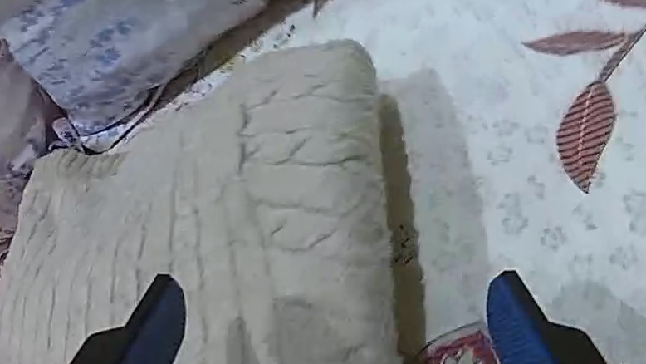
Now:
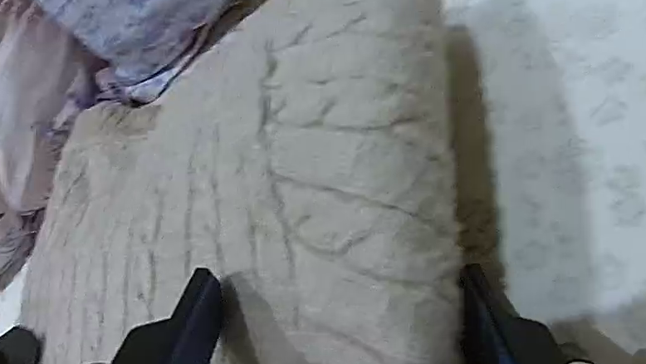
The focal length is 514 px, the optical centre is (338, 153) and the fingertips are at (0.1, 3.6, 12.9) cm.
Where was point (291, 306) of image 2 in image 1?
[269, 296]
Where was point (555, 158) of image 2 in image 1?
[459, 191]
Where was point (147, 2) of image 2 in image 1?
[114, 60]
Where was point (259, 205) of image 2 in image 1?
[238, 223]
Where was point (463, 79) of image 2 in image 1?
[389, 134]
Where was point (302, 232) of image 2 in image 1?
[276, 238]
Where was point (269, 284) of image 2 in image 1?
[248, 282]
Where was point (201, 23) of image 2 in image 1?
[157, 83]
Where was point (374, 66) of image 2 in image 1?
[329, 121]
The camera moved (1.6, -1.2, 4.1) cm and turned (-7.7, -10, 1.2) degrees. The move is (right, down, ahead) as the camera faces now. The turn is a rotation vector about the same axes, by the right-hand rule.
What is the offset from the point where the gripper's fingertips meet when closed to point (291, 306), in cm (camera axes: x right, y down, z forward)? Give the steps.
Same point in image 1: (269, 296)
Lens distortion: small
Corrected for the turn = (269, 296) rotated by (7.7, 10, -1.2) degrees = (362, 223)
Shift in y = 223 - 306 = -83 px
Pixels from centre = 223 - 153 = 70 px
Depth = (focal length * move down - pixels from centre * move ahead) / shift = (514 * (-1.2) - 70 * 4.1) / (-83) = (-616.8 - 287) / (-83) = -903.8 / (-83) = 10.9 cm
Right of the camera = (x - centre x) * depth / focal length = (291 - 338) * 10.9 / 514 = -1.0 cm
Down from the camera = (y - centre y) * depth / focal length = (306 - 153) * 10.9 / 514 = 3.2 cm
Offset = (right, down, depth) - fingertips = (-1.0, 3.2, 10.9) - (0.1, 3.6, 12.9) = (-1.1, -0.4, -2.0) cm
Would the fingertips close on that exact spot? yes
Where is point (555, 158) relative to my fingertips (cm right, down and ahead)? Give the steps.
Same point in image 1: (459, 191)
Lens distortion: large, but it mostly cancels out here
Corrected for the turn = (459, 191) rotated by (7.7, 10, -1.2) degrees = (559, 118)
Shift in y = 118 - 158 = -40 px
Pixels from centre = 118 - 153 = -35 px
Depth = (focal length * move down - pixels from centre * move ahead) / shift = (514 * (-1.2) - (-35) * 4.1) / (-40) = (-616.8 - (-143.5)) / (-40) = -473.3 / (-40) = 11.8 cm
Right of the camera: about 5.3 cm
Down from the camera: about 0.1 cm
Offset = (right, down, depth) - fingertips = (5.3, 0.1, 11.8) - (0.1, 3.6, 12.9) = (5.2, -3.5, -1.1) cm
Would the fingertips close on that exact spot? no
